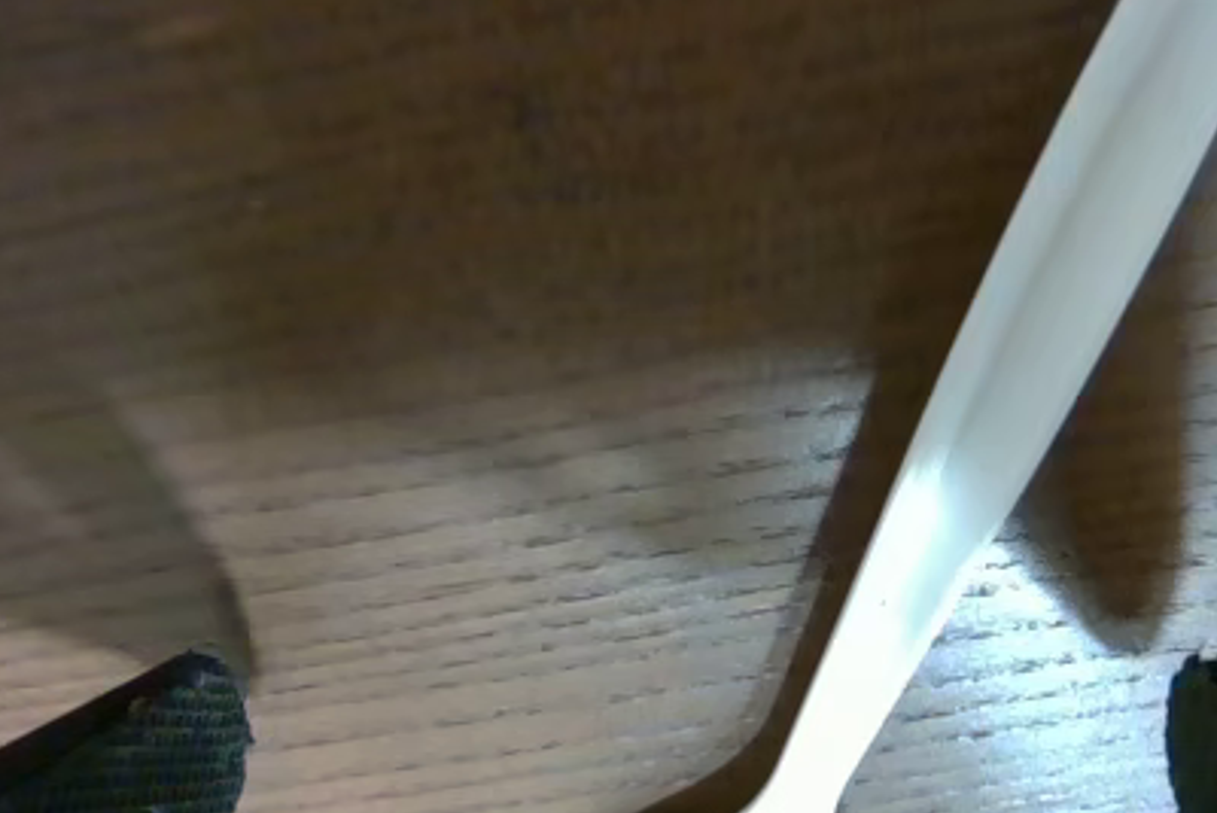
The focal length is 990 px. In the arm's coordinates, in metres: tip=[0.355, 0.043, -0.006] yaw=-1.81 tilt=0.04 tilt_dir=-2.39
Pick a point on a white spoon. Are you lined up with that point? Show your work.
White spoon: at (1136, 126)
Spot straight below the gripper: (683, 655)
Error right in the picture ≈ 0.034 m
Error up in the picture ≈ 0.055 m
Picture right, in the arm's axes = (cos(yaw), sin(yaw)) = (cos(-1.81), sin(-1.81)) = (-0.237, -0.972)
Picture up, in the arm's axes = (-sin(yaw), cos(yaw)) = (0.972, -0.237)
Move = error right × picture right + error up × picture up = 0.034 × (-0.237, -0.972) + 0.055 × (0.972, -0.237) = (0.045, -0.046) m
Goal = tip + move = (0.355, 0.043) + (0.045, -0.046) = (0.400, -0.003) m
Distance to move = √(0.045² + (-0.046)²) = 0.064 m
Lined up (within 0.02 m)? 0.064 ≥ 0.02, so no
